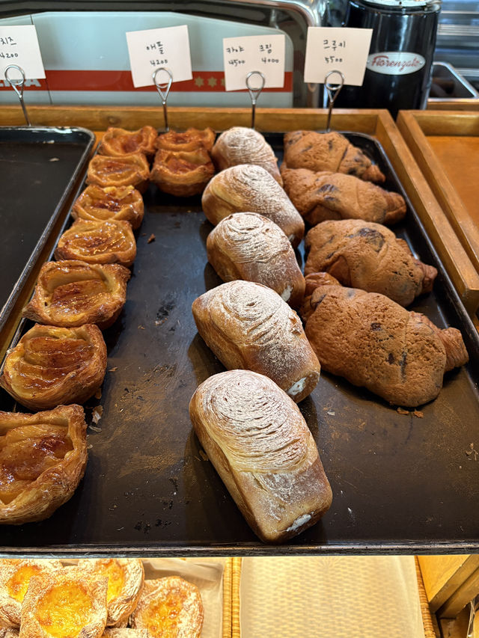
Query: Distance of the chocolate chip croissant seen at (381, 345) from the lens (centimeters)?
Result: It's roughly 66.8 cm from the lens.
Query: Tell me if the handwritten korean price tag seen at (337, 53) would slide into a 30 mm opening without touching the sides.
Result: Nope.
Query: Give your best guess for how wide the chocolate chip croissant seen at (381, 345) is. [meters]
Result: That'd be about 0.079 m.
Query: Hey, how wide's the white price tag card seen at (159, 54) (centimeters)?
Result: It measures about 7.0 cm.
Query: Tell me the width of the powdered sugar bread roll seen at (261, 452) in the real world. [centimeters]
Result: Looks like 7.5 cm.
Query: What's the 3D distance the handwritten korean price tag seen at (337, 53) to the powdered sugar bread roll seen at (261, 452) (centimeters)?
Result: Best guess: 52.9 cm.
